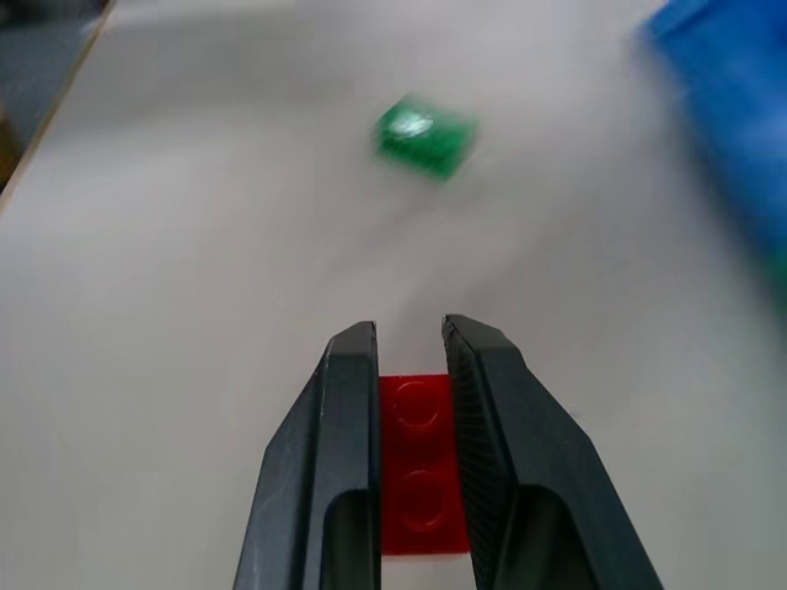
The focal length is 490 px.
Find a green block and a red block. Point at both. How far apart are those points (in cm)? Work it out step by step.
Green block: pixel (424, 137), depth: about 18.6 cm
Red block: pixel (417, 461), depth: about 8.5 cm
Offset in the image plane: about 9.0 cm
Depth offset = 18.6 - 8.5 = 10.1 cm
Total distance = sqrt(offset in the image plane^2 + depth offset^2) = sqrt(9.0^2 + 10.1^2) = 13.5 cm
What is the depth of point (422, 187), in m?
0.177
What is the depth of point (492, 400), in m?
0.068
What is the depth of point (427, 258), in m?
0.160
